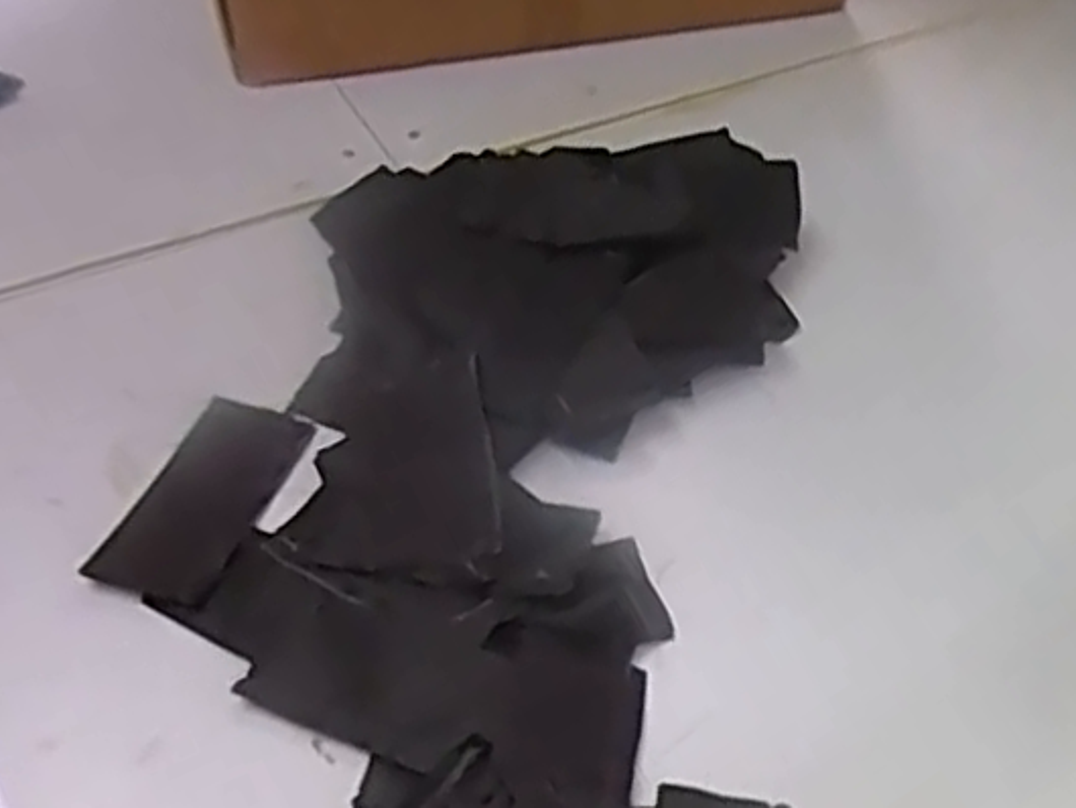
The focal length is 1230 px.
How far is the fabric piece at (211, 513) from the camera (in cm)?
56.8
